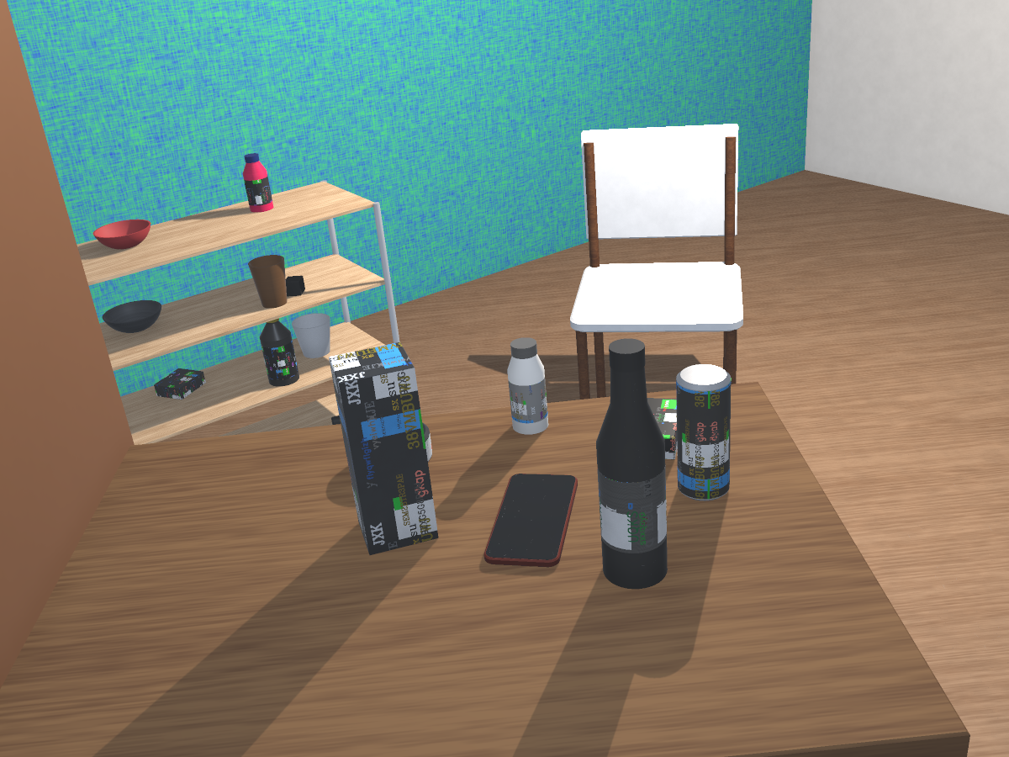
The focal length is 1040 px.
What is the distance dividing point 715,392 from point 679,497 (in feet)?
0.43

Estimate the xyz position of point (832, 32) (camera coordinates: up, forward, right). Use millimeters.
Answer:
(1607, 4815, 1521)

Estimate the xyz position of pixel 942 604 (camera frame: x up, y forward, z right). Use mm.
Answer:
(-494, 2269, 960)

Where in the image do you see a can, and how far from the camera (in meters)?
(703, 431), 1.019 meters

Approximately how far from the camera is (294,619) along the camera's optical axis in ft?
3.11

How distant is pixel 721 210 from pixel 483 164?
1462 millimetres

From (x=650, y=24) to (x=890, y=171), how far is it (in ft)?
4.47

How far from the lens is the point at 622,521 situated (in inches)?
35.98

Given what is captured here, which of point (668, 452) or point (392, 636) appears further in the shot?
point (668, 452)

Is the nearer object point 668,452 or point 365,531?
point 365,531

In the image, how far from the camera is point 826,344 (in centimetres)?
344.8

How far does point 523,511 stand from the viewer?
1057 mm

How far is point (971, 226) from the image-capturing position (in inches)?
169.32

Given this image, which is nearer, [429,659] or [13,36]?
[429,659]

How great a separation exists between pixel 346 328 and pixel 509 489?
1518 mm

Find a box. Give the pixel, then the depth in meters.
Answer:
(385, 446), 0.980 meters

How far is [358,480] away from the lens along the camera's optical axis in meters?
0.99

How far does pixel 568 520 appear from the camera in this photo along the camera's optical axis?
3.425 ft

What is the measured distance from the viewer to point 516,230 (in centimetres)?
429.6
